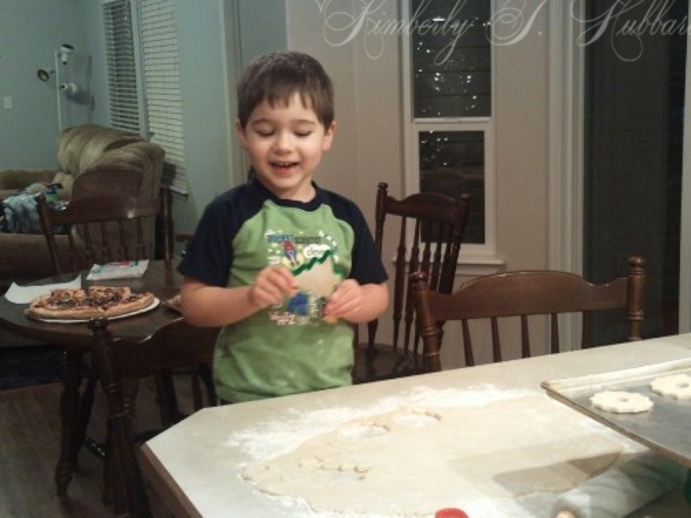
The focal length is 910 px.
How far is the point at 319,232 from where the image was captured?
144 cm

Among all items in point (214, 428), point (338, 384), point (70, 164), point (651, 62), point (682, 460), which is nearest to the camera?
point (682, 460)

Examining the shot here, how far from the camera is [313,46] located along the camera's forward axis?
11.7 ft

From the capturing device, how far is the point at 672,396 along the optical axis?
101cm

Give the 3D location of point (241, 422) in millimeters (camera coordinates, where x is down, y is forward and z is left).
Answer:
(224, 1243, 143)

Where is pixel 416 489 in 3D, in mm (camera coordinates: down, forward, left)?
(255, 1003, -79)

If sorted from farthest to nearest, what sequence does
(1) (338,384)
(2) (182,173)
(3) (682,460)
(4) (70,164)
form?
(4) (70,164), (2) (182,173), (1) (338,384), (3) (682,460)

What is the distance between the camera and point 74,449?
3014mm

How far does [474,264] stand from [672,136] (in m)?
0.88

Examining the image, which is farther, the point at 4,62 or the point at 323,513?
the point at 4,62

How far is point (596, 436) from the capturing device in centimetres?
114

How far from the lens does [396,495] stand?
99 centimetres

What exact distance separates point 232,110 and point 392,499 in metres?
4.53

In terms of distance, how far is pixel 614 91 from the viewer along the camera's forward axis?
3312mm

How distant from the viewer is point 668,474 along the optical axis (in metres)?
0.95

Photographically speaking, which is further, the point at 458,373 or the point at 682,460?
the point at 458,373

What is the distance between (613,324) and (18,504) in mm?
2250

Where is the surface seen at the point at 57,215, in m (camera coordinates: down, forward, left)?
(-0.15, 3.10, 0.98)

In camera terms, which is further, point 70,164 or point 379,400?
point 70,164

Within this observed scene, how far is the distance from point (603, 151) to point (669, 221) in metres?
0.37

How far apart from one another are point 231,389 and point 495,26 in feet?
7.56

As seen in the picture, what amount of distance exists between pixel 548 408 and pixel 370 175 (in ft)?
8.11

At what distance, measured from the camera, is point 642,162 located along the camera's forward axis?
3279 mm
